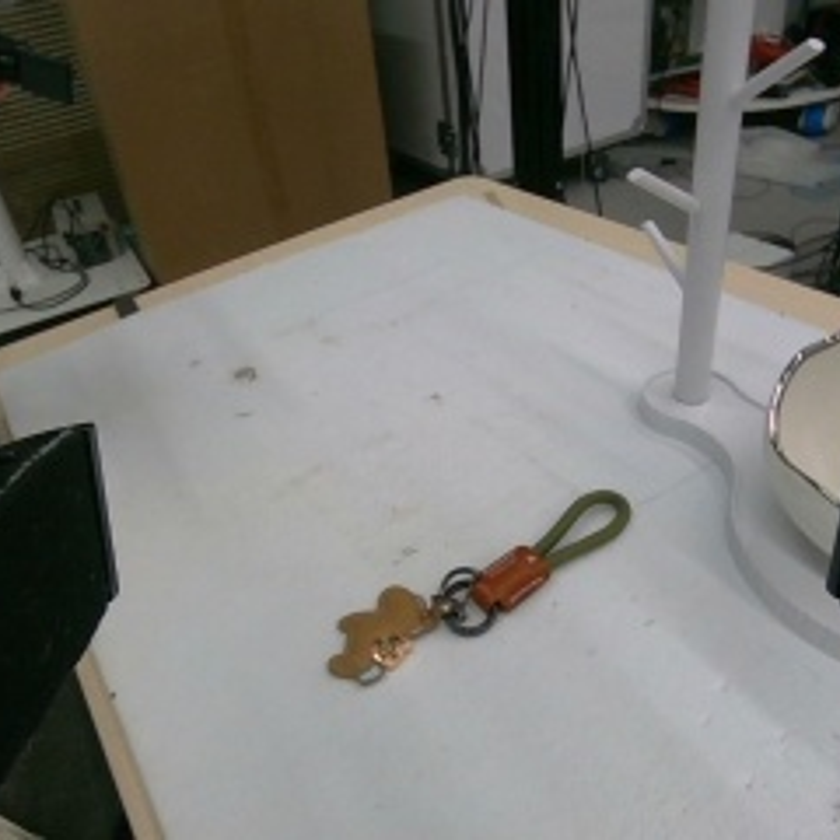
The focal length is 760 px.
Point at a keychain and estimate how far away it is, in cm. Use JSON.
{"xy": [379, 631], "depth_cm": 36.6}
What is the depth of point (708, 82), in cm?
35.9
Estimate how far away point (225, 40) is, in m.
1.86
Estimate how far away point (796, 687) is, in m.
0.32
